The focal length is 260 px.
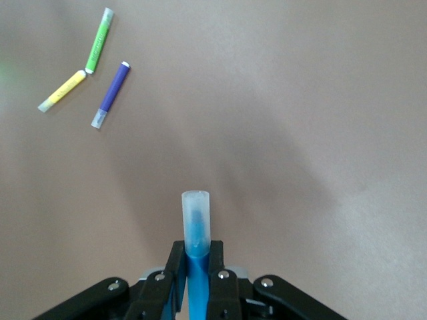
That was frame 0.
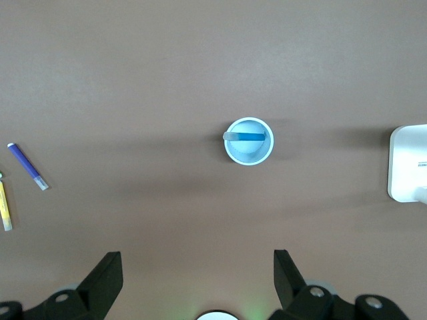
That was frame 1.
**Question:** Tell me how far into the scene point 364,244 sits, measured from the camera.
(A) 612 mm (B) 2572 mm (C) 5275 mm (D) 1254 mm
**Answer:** (A)

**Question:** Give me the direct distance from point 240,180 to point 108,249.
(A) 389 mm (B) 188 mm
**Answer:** (A)

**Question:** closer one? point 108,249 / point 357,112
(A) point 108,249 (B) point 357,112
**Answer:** (B)

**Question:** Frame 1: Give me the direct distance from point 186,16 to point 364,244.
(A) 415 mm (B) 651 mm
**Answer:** (B)

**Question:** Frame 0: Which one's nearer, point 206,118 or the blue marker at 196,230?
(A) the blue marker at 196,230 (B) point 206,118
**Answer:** (A)

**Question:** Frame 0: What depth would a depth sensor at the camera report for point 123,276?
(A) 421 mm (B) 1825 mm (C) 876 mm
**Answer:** (A)

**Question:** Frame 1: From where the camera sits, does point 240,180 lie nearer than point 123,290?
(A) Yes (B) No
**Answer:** (A)

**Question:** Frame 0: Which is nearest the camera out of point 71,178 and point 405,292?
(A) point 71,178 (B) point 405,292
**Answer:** (B)

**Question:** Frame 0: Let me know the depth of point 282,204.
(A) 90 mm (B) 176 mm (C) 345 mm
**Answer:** (C)

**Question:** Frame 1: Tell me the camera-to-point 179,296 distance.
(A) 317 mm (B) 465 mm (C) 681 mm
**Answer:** (C)

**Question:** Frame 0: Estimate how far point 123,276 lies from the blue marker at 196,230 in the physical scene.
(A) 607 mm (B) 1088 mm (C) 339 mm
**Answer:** (C)

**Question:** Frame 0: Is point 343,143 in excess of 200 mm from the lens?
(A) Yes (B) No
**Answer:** (A)

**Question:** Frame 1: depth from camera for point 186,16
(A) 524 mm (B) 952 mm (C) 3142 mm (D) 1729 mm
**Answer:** (A)

